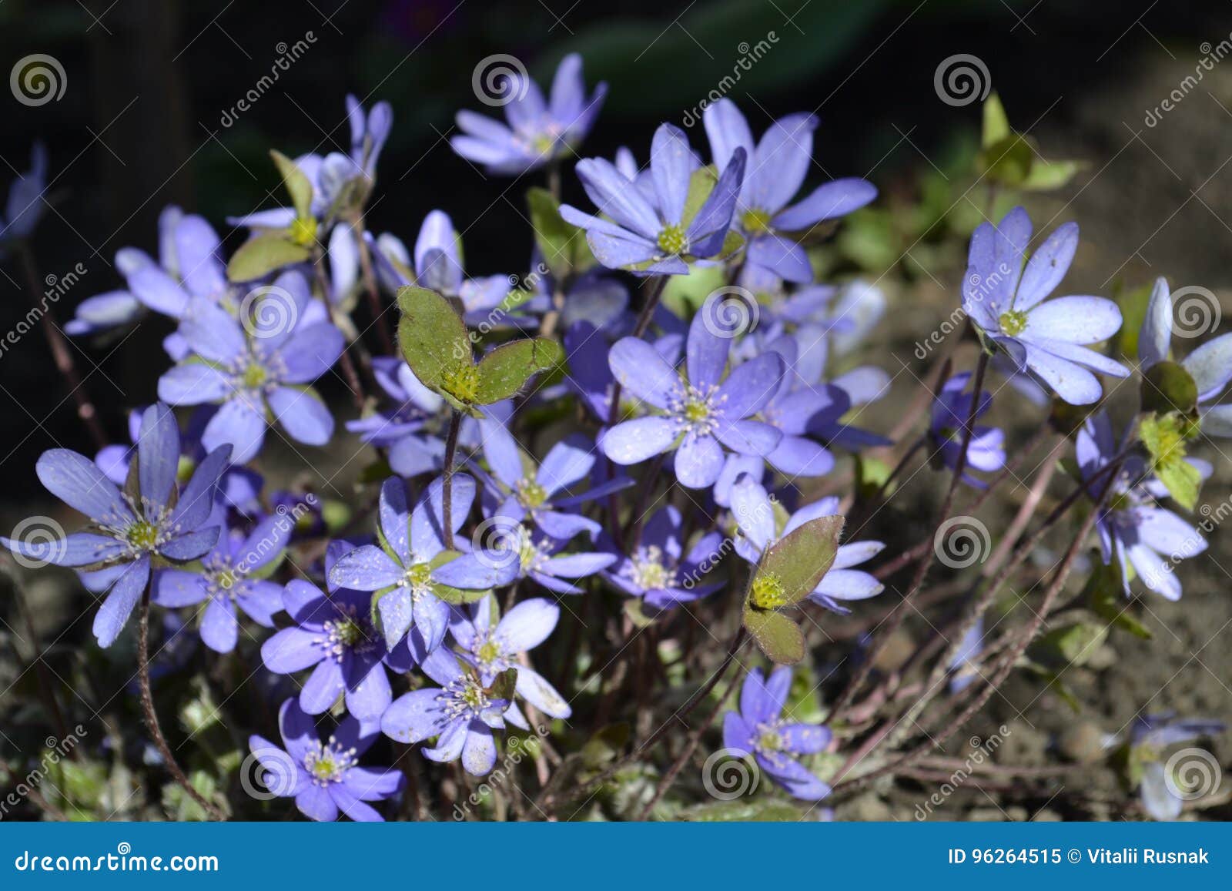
Query: From the camera, how far is the purple flower located at 1034,316? (in cm) Return JSON.
Result: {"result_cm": 28.6}
Query: How much distance lies between the purple flower located at 1034,316 and the clump of flowers located at 604,478, point to point? (in cm) Return JSON.
Result: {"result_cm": 7.4}
Query: Note to self: check how much farther the spot at pixel 349,254 is from the camera than the flower stem located at 154,714. (in cm) Return JSON.
Result: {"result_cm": 5.4}
Query: what is distance of the bronze-green leaf located at 436,344 to the camera
(in cm) Return JSON.
Result: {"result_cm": 25.7}
